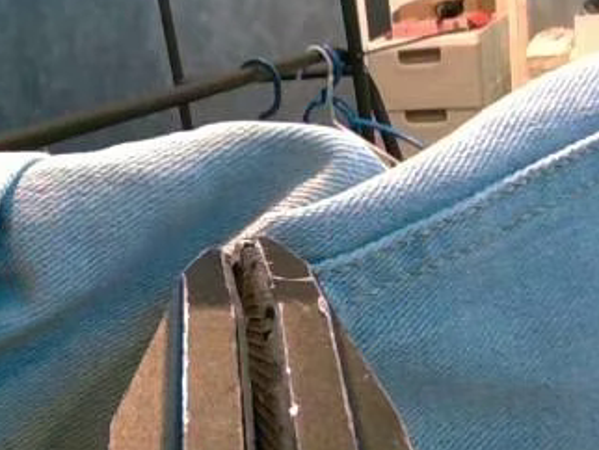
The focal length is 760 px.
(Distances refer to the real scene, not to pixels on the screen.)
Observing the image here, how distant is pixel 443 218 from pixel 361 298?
0.055 ft

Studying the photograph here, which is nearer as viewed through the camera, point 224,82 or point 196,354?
point 196,354

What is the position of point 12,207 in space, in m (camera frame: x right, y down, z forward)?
(-0.045, -0.003, 0.114)

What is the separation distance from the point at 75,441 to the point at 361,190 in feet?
0.188

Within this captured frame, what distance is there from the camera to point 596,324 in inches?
4.90

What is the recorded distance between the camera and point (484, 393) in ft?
0.387

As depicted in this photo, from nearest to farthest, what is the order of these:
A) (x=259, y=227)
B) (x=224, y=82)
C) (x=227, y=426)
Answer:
(x=227, y=426), (x=259, y=227), (x=224, y=82)

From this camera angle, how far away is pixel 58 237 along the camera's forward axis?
0.113 metres

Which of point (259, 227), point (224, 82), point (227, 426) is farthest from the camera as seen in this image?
point (224, 82)

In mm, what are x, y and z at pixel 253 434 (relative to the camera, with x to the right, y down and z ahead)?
(-5, 21, 78)

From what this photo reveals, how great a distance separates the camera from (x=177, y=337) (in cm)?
8.3

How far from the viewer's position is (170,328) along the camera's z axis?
0.279ft

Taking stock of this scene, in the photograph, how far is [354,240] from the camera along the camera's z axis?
0.363 feet

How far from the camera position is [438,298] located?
11.4cm

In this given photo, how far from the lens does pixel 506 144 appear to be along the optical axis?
0.120m

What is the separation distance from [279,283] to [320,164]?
0.030 m

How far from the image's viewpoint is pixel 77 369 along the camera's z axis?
11.4cm

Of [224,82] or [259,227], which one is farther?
[224,82]

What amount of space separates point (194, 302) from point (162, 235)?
0.105 feet

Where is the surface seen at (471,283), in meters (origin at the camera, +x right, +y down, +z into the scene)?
(0.025, 0.008, 0.116)

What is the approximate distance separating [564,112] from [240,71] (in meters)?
0.808

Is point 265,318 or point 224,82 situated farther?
point 224,82
